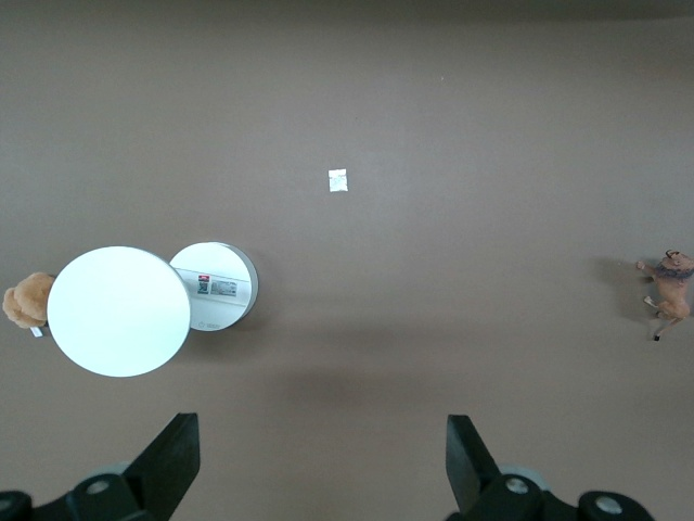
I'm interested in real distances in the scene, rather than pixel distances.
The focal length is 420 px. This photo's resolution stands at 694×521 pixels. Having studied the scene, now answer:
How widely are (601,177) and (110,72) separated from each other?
0.684m

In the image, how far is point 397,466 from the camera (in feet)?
1.949

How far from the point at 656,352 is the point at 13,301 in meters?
0.873

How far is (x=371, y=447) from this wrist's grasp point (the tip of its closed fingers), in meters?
0.473

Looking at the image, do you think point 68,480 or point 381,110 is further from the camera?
point 68,480

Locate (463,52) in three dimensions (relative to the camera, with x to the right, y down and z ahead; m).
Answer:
(0.152, -0.285, 0.559)

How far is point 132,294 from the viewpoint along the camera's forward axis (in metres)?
0.367

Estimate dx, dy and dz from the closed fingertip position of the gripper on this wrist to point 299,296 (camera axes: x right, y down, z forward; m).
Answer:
(-0.060, -0.018, 0.419)

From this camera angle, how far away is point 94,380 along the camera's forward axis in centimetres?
59.4

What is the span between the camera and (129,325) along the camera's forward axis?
1.209 feet

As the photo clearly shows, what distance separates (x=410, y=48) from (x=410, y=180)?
0.176 meters

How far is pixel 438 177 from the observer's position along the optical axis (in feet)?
1.872

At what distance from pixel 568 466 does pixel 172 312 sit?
0.570m

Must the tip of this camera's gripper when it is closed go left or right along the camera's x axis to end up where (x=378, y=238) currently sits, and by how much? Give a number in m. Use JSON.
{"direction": "right", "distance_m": 0.049}

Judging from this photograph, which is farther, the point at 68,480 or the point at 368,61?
the point at 68,480

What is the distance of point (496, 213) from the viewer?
572 mm

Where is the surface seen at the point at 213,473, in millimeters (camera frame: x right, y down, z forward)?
(-197, 299, 599)

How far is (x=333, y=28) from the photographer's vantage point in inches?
22.03

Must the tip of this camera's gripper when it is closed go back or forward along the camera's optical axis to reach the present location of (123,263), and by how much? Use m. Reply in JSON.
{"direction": "forward", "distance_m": 0.199}

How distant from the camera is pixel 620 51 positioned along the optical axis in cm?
55.6

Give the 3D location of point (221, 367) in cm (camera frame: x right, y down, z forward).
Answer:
(-18.1, 14.4, 59.1)

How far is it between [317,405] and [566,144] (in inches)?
19.51

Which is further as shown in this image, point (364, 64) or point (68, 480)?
point (68, 480)

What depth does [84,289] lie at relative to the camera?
14.18 inches

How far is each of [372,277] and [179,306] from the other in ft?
0.907
